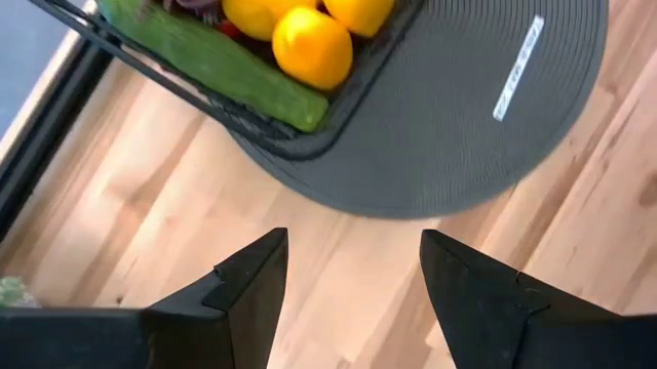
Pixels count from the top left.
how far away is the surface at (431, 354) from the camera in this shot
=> 29.5 centimetres, roughly.
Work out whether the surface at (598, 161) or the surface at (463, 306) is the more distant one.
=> The surface at (598, 161).
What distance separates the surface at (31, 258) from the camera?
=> 28.5 centimetres.
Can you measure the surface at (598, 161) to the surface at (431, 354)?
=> Close to 23.0 centimetres.
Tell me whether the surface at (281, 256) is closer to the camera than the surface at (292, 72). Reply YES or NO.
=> YES.
